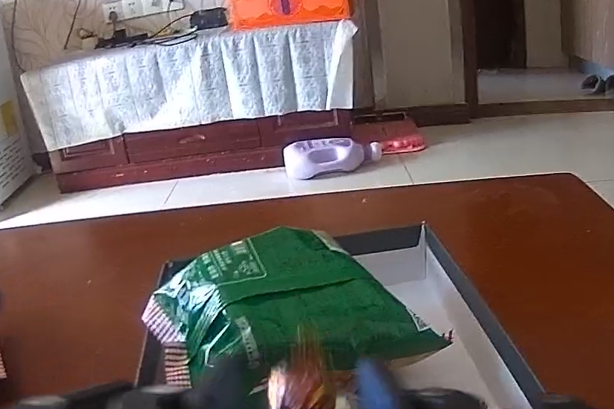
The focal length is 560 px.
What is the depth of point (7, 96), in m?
2.086
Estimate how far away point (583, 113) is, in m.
2.255
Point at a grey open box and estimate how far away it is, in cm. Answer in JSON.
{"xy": [467, 296], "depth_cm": 28.3}
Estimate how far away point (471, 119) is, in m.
2.275
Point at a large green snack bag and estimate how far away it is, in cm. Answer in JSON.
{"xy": [289, 303], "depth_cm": 24.4}
